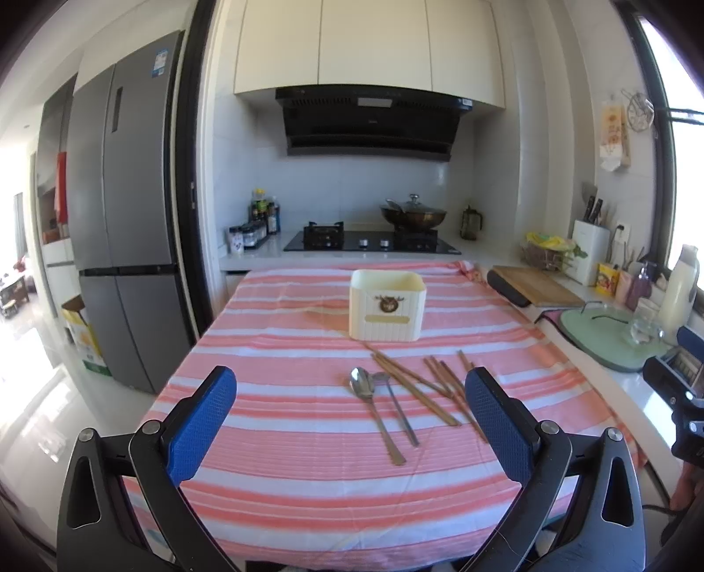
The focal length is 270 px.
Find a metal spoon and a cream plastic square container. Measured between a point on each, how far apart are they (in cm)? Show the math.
Metal spoon: pixel (363, 386), depth ~ 44.9 cm
Cream plastic square container: pixel (387, 300), depth ~ 55.4 cm
Difference across the image ~ 15.4 cm
Depth difference = 55.4 - 44.9 = 10.5 cm
Straight-line distance = sqrt(difference across the image**2 + depth difference**2) = sqrt(15.4**2 + 10.5**2) = 18.6 cm
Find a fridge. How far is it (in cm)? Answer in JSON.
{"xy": [121, 219], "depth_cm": 84.8}
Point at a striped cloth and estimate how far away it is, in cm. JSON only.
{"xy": [297, 481], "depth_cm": 27.9}
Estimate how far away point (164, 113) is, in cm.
69.5
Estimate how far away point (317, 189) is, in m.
1.451
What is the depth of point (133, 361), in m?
1.134
